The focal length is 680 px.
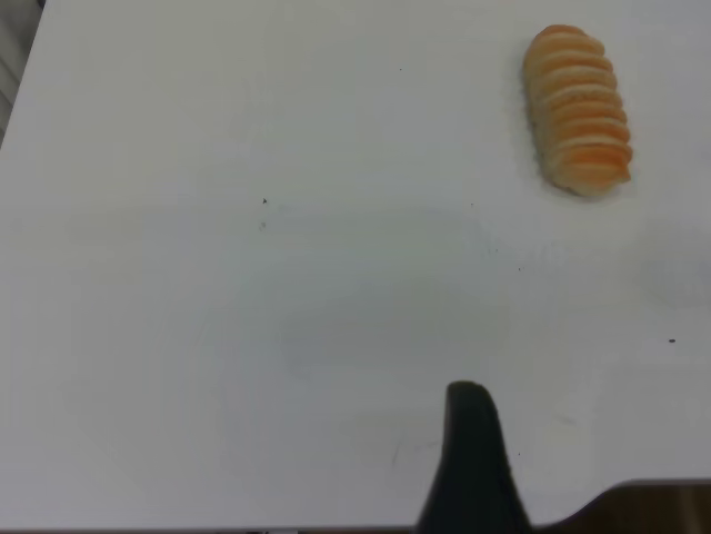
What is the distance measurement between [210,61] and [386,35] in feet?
0.486

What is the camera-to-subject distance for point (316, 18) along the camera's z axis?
23.11 inches

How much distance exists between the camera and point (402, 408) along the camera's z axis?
0.427m

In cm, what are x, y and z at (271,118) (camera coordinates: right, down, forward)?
(-7.2, -12.4, 53.8)

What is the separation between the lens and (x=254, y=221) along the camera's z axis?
0.494 meters

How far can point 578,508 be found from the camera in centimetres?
40.0

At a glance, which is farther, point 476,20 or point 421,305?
point 476,20

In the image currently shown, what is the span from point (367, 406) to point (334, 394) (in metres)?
0.022

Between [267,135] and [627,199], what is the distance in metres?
0.274

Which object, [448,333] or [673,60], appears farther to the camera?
[673,60]

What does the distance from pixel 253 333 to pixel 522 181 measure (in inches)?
8.90

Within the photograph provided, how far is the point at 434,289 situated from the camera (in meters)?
0.466

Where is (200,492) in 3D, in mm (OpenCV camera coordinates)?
(-96, 129, 406)

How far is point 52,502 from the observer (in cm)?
40.6

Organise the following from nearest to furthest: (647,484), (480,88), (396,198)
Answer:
(647,484), (396,198), (480,88)

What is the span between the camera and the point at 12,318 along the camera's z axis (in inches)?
18.22

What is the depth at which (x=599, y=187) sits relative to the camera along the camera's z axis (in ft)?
1.564
